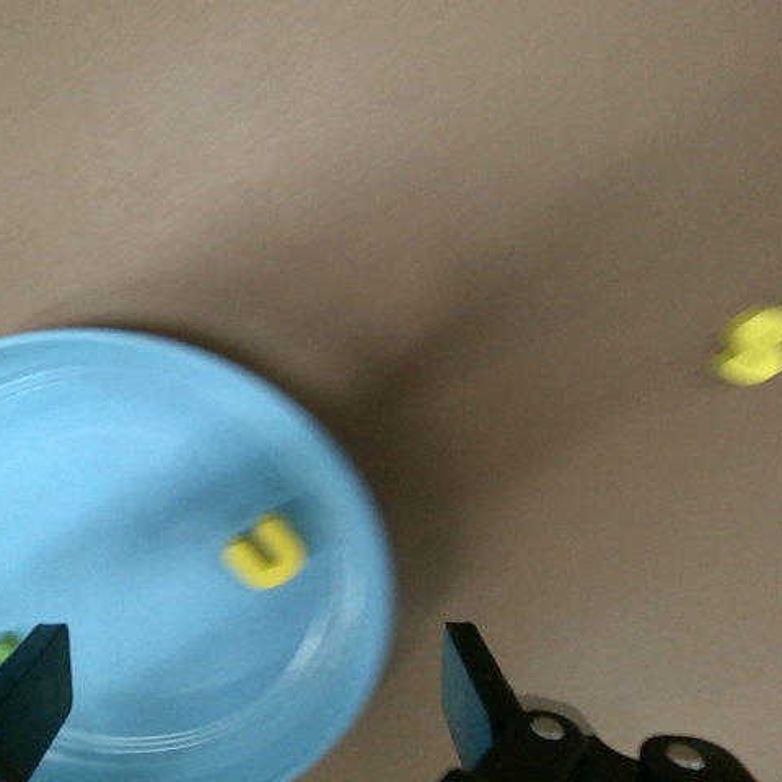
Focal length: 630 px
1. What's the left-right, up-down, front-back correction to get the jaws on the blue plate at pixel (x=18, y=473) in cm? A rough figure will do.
9 cm to the left; 3 cm up; 6 cm forward
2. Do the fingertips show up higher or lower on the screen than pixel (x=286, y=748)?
higher
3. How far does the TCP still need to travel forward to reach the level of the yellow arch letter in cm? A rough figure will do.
6 cm
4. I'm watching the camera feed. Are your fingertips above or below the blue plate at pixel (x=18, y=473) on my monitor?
below
